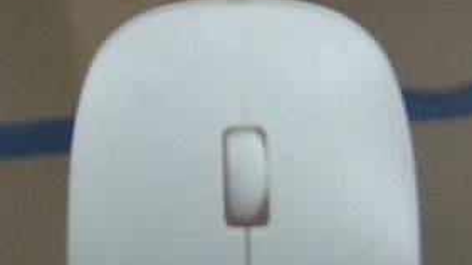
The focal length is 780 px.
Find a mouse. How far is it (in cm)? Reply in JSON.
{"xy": [246, 212], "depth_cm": 13.3}
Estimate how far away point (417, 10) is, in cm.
22.4
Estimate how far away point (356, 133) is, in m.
0.133
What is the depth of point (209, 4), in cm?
13.6
